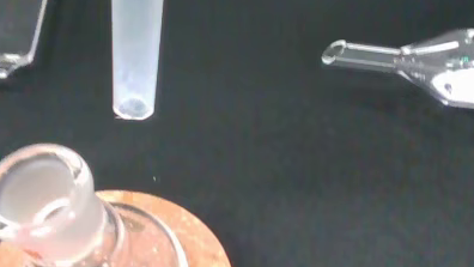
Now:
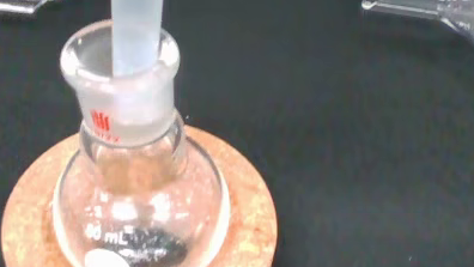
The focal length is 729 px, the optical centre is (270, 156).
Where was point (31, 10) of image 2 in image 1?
[4, 75]
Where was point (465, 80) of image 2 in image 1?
[420, 132]
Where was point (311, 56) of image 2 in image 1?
[274, 113]
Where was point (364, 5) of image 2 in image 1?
[324, 59]
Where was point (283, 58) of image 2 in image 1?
[247, 115]
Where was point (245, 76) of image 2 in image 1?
[211, 134]
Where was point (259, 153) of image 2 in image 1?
[223, 213]
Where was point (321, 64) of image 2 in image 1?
[283, 119]
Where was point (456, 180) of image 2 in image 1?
[411, 233]
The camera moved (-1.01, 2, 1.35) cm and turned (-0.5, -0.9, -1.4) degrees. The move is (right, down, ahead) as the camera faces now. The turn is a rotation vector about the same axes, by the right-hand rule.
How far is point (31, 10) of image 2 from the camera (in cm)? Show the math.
In image 1: (4, 75)
Lens distortion: small
Corrected for the turn = (4, 75) rotated by (0.5, 0.9, 1.4) degrees = (19, 63)
Disparity in y = 63 − 10 = 53 px
Pixels from centre = 63 − 156 = -93 px
Depth = (focal length × move down − pixels from centre × move ahead) / disparity = (729 × 2 − (-93) × 1.35) / 53 = (1458 − (-125.55)) / 53 = 1583.55 / 53 = 29.9 cm
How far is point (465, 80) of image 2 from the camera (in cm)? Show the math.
In image 1: (420, 132)
Lens distortion: small
Corrected for the turn = (420, 132) rotated by (0.5, 0.9, 1.4) degrees = (433, 129)
Disparity in y = 129 − 80 = 49 px
Pixels from centre = 129 − 156 = -27 px
Depth = (focal length × move down − pixels from centre × move ahead) / disparity = (729 × 2 − (-27) × 1.35) / 49 = (1458 − (-36.45)) / 49 = 1494.45 / 49 = 30.5 cm
